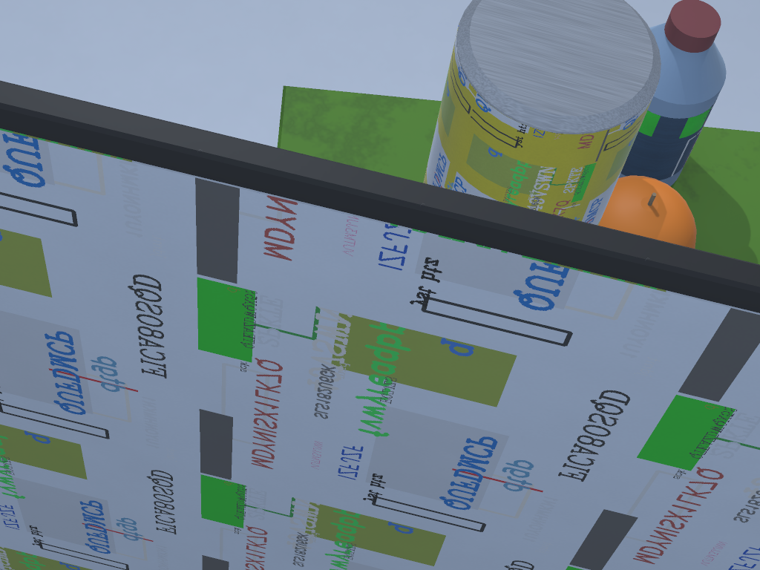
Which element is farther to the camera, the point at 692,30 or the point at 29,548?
the point at 692,30

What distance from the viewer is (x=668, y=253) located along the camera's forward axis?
32.4 centimetres

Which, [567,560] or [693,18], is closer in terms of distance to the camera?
[567,560]

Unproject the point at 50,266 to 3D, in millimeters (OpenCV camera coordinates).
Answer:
(-91, -5, 384)

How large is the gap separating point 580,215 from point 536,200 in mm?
26

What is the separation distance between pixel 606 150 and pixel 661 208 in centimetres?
33.6

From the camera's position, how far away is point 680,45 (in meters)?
0.81

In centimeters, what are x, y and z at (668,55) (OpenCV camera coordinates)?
(17.0, -13.5, 81.6)

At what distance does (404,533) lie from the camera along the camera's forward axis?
0.49 metres

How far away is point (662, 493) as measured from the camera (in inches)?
16.45

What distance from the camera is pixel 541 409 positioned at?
390 mm

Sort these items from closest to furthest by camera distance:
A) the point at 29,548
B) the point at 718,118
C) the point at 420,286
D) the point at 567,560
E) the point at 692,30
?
1. the point at 420,286
2. the point at 567,560
3. the point at 29,548
4. the point at 692,30
5. the point at 718,118

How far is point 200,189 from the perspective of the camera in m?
0.34

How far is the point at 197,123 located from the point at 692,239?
1.30m

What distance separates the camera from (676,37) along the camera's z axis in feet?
2.64

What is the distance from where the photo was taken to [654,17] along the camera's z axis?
2.23 metres

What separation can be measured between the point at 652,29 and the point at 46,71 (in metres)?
1.39

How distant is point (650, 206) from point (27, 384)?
0.46 m

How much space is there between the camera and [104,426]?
0.47m

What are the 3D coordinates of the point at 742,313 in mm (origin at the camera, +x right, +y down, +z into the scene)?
(86, 7, 330)

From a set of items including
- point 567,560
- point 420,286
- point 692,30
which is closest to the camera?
point 420,286

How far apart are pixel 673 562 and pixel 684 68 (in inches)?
16.84
